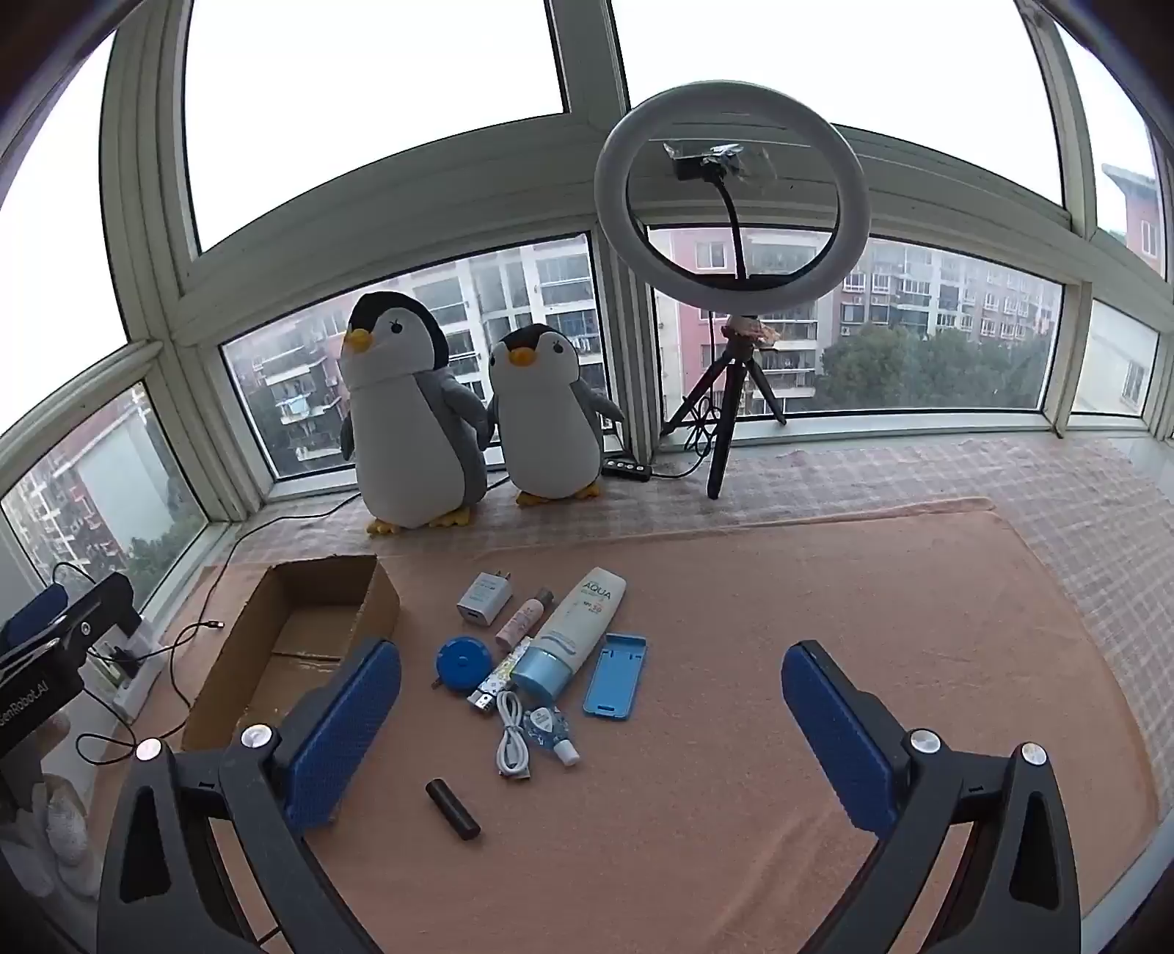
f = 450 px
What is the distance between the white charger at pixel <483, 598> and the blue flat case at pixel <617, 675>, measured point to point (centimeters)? About 15.0 cm
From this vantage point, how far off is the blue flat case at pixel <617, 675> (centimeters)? About 35.5 cm
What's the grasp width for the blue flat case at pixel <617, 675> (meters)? About 0.039 m
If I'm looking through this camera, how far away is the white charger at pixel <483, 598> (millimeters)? About 420 mm
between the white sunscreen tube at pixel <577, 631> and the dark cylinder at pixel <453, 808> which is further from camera The white sunscreen tube
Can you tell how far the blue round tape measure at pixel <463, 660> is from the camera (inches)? About 14.5 in
